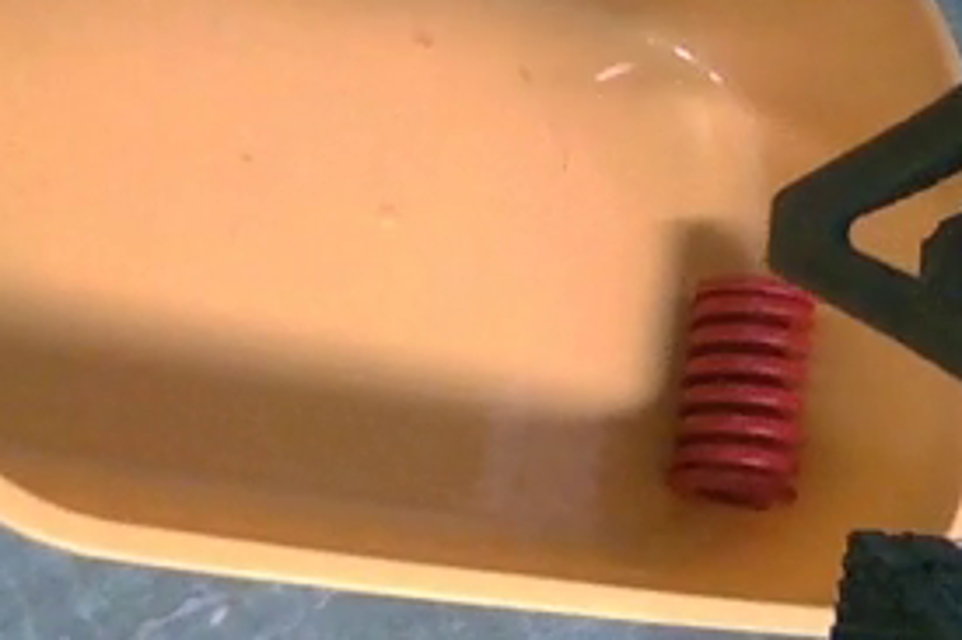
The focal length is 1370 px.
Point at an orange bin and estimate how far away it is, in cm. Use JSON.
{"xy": [334, 75], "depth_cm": 31.9}
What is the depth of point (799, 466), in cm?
32.5
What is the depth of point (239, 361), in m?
0.291
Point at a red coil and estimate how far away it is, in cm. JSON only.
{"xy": [739, 438], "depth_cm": 32.6}
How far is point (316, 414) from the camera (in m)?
0.296
